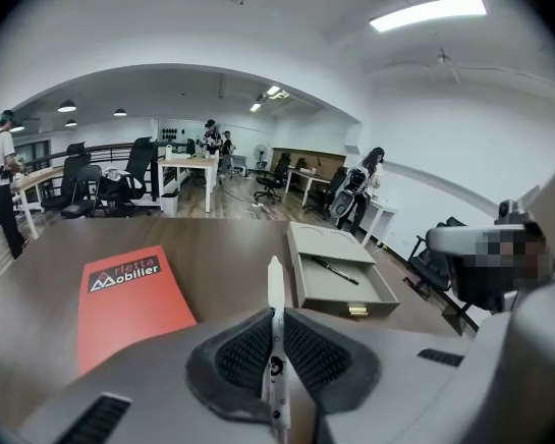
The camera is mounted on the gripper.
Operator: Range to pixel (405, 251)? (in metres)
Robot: 2.060 metres
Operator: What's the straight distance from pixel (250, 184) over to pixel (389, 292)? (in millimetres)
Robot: 4544 millimetres
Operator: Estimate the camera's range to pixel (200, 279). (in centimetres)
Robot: 27.2 centimetres
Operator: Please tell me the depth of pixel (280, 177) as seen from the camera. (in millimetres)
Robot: 3291 millimetres
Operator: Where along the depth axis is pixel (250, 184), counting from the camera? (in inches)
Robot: 177.8 inches
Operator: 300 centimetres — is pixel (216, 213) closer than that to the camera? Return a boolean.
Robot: true
